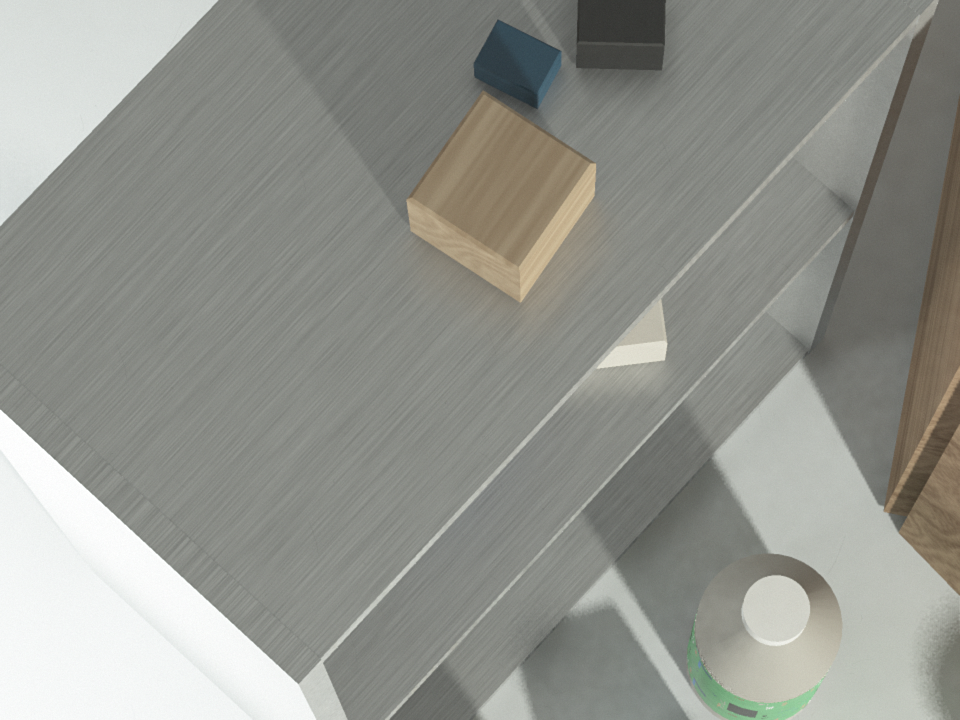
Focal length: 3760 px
The range from the camera to the block at (517, 64) is 1.3 metres.
From the lens, the spot at (79, 60) is about 1.9 metres away.
From the bottle at (763, 638) to the cube at (501, 196) it is 0.5 metres.
The straight-line distance between the spot at (901, 558) and the spot at (192, 329) is 0.6 metres.
